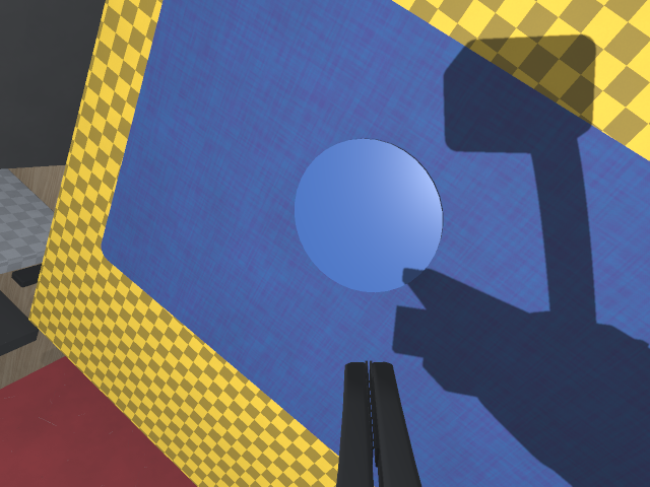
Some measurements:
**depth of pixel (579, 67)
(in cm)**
approx. 15.3cm

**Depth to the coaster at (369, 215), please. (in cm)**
approx. 21.3cm

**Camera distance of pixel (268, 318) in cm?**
approx. 27.7cm

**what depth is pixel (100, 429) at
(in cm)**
approx. 52.0cm

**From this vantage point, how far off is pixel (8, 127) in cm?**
approx. 55.2cm

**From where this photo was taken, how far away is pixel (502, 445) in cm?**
approx. 22.1cm

